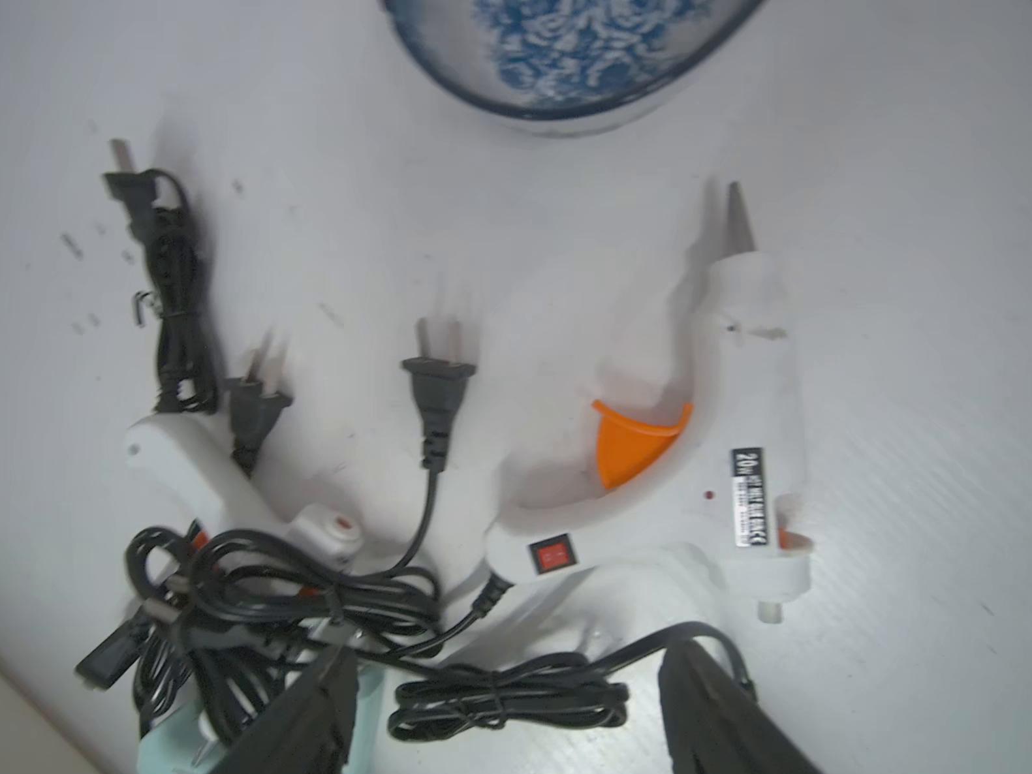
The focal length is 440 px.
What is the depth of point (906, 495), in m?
0.144
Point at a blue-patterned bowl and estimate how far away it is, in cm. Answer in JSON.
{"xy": [555, 63], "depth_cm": 16.3}
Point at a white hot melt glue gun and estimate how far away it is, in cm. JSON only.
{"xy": [716, 496], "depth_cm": 13.8}
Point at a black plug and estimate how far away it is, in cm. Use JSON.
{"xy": [254, 395], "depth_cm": 19.5}
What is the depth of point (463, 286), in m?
0.180
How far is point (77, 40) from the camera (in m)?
0.234
